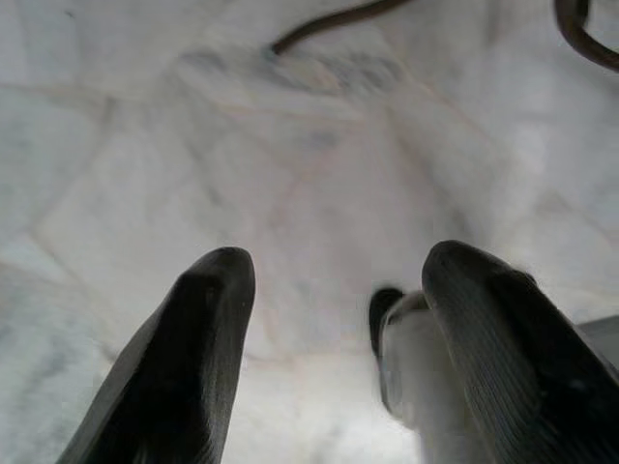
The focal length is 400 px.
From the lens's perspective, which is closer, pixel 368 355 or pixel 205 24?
pixel 368 355

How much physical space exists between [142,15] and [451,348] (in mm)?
950

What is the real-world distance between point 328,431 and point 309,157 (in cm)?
45.2

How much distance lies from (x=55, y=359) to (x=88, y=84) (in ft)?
1.780

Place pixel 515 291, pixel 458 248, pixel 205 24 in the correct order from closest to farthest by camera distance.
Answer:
pixel 515 291
pixel 458 248
pixel 205 24

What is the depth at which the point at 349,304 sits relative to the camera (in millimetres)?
643

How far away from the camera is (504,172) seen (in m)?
0.655

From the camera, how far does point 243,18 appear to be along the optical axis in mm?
768

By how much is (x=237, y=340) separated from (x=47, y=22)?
3.393ft

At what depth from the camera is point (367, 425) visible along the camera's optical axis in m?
0.631

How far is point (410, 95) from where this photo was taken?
67.4 centimetres

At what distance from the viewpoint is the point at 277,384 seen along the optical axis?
0.645 meters

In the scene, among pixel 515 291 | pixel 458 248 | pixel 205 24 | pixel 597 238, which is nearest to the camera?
pixel 515 291

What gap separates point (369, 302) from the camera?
0.641 meters

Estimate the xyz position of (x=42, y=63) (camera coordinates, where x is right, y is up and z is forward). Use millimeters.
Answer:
(-571, 357, 822)

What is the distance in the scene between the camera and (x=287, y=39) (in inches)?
25.87

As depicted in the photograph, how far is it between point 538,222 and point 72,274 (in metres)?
0.818

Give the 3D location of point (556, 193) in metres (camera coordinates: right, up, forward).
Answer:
(0.398, 0.065, 0.646)

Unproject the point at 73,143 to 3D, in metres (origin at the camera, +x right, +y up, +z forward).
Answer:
(-0.492, 0.183, 0.800)

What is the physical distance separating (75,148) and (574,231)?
93.5 cm

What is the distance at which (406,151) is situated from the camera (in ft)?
2.172
